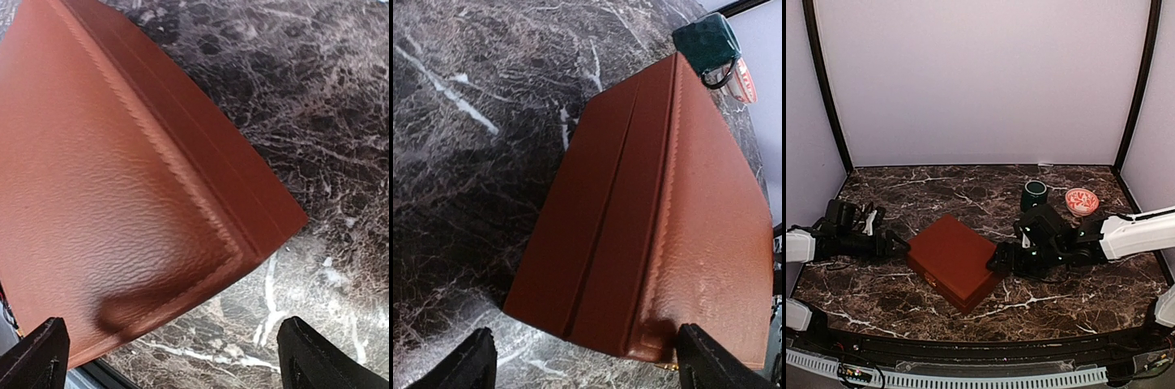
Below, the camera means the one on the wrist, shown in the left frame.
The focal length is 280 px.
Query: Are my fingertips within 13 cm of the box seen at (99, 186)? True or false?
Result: true
